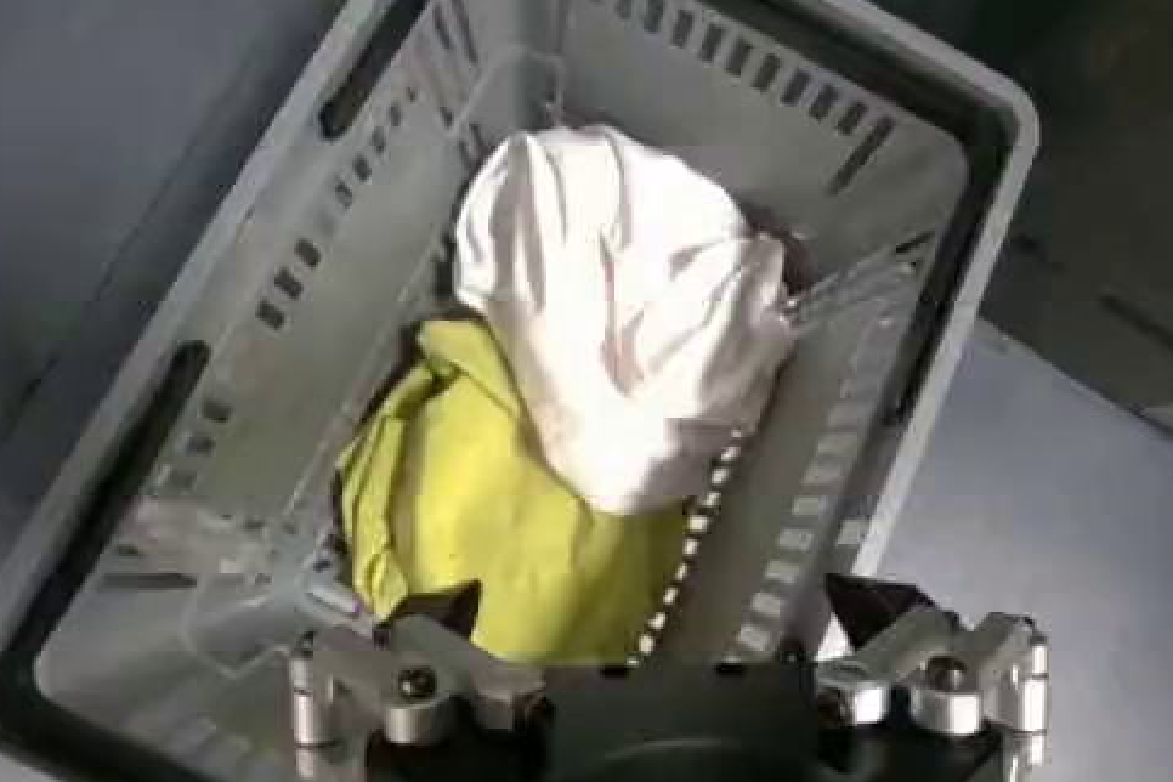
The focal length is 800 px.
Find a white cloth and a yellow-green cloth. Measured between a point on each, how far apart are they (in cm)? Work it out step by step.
White cloth: pixel (615, 265), depth ~ 46.7 cm
Yellow-green cloth: pixel (460, 508), depth ~ 47.0 cm
Gap across the image ~ 16.8 cm
Depth gap = 47.0 - 46.7 = 0.3 cm
Distance = sqrt(gap across the image**2 + depth gap**2) = sqrt(16.8**2 + 0.3**2) = 16.8 cm
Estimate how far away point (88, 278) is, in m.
0.541
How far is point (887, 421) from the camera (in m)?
0.357
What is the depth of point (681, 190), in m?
0.492
